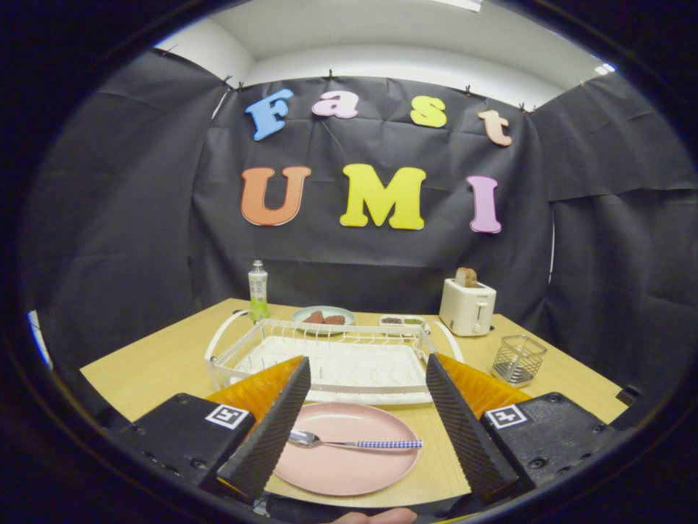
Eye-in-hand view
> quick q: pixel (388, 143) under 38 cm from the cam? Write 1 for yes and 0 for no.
0
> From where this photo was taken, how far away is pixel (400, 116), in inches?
36.7 in
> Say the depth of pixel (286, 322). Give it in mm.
527 mm
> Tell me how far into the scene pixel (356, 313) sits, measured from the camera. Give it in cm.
86.2 cm
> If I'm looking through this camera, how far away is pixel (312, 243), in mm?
933 mm
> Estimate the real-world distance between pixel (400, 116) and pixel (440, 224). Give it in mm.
674 mm
